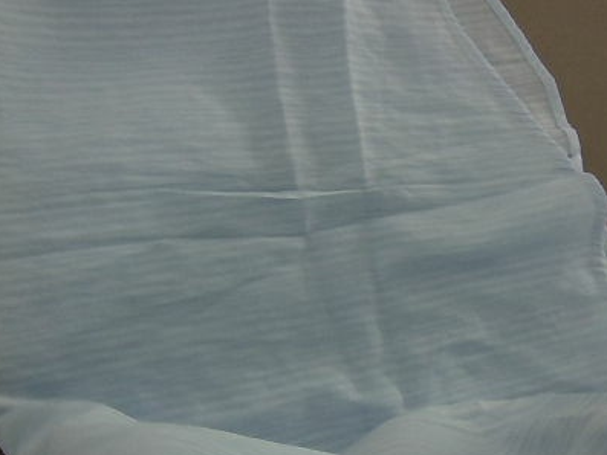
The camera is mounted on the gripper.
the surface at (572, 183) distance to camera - 443mm.
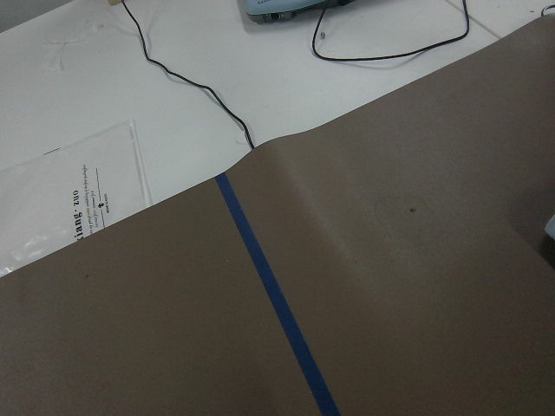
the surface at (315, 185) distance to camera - 334mm.
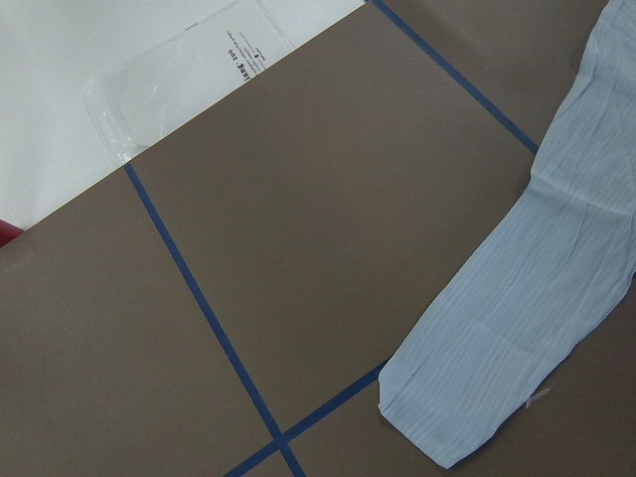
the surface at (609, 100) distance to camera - 514mm.
